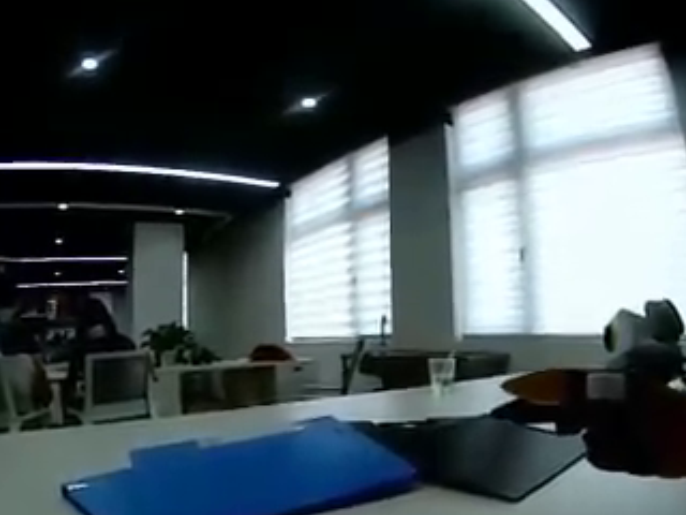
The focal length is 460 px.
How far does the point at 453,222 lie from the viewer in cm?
350.1

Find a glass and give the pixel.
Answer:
[440, 370]

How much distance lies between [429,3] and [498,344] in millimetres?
2491

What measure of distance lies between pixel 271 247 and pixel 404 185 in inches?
114.14

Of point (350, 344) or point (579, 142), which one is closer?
point (579, 142)

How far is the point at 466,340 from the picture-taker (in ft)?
10.82

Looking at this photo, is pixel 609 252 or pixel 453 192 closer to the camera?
pixel 609 252

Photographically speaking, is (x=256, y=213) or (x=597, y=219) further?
(x=256, y=213)

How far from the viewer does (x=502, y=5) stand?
268.9cm

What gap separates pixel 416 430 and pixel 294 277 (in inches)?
201.31

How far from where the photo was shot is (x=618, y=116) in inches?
92.08

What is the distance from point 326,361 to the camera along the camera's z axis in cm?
499.3

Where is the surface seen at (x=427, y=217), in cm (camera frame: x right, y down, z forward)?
(70.2, -34.6, 378.2)

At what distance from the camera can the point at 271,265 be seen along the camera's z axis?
6.46 meters

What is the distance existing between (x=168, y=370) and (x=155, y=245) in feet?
13.50

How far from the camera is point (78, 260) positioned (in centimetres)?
658.5

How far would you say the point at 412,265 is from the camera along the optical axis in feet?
12.83

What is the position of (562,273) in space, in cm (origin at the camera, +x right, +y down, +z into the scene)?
(138.4, 5.3, 264.5)
